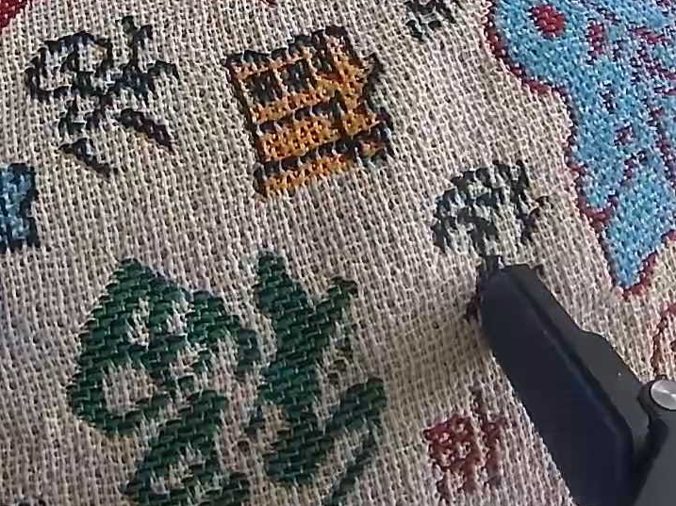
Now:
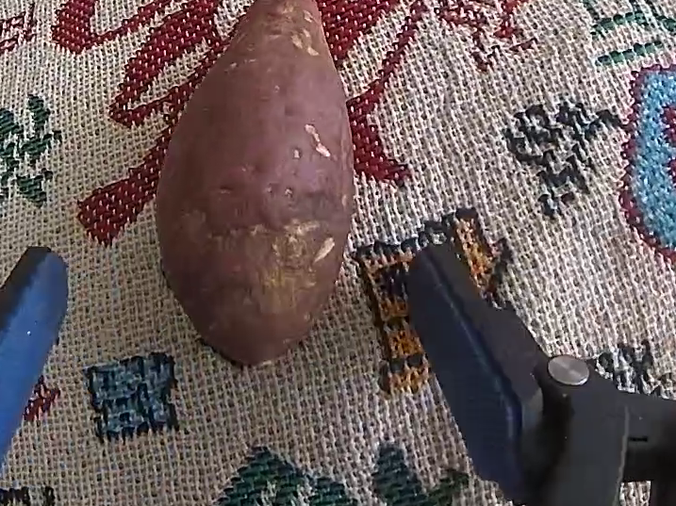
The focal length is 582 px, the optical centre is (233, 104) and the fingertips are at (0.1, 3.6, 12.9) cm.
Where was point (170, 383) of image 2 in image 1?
[30, 195]
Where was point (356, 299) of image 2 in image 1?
[227, 103]
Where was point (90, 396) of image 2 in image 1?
out of view
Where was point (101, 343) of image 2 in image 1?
out of view
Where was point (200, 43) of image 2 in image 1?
out of view
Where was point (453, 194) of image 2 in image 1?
[323, 13]
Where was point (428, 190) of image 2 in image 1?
[298, 8]
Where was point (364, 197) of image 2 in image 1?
[234, 10]
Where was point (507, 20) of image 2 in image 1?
out of view
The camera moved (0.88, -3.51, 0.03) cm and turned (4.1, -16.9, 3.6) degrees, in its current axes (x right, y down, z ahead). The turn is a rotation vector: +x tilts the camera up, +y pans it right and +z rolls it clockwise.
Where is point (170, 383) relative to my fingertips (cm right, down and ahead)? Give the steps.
Same point in image 1: (30, 195)
Lens distortion: too large to triangulate
Estimated depth: about 12.3 cm
Right of the camera: about -1.5 cm
Down from the camera: about 6.5 cm
From the fingertips = (right, down, depth) - fingertips = (-1.5, 6.5, 12.3) - (0.1, 3.6, 12.9) = (-1.6, 2.9, -0.6) cm
Between the fingers? no
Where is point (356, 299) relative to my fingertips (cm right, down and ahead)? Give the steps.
Same point in image 1: (227, 103)
Lens distortion: small
Without the rotation = (227, 103) rotated by (-4.1, 16.9, -3.6) degrees = (405, 141)
Parallax in y = 141 - 299 = -158 px
Pixels from centre = 141 - 104 = 37 px
Depth = (focal length * move down - pixels from centre * move ahead) / parallax = (582 * (-3.51) - 37 * 0.03) / (-158) = (-2042.82 - 1.11) / (-158) = -2043.93 / (-158) = 12.9 cm
Right of the camera: about 2.9 cm
Down from the camera: about 4.6 cm
From the fingertips = (right, down, depth) - fingertips = (2.9, 4.6, 12.9) - (0.1, 3.6, 12.9) = (2.8, 1.0, 0.0) cm
Between the fingers? maybe
